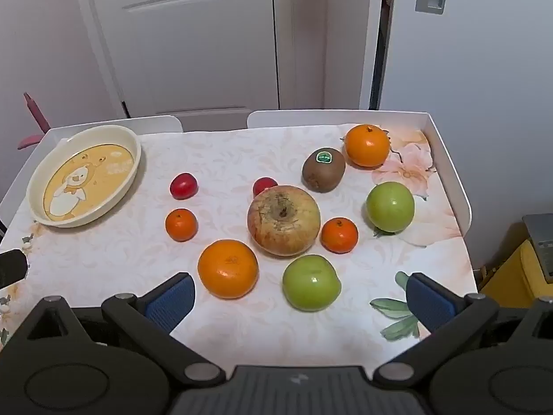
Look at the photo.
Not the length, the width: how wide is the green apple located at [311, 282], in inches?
2.0

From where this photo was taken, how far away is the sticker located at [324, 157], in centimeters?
40.0

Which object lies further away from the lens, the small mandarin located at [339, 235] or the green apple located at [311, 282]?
small mandarin

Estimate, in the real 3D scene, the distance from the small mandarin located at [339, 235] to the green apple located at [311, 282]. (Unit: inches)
2.8

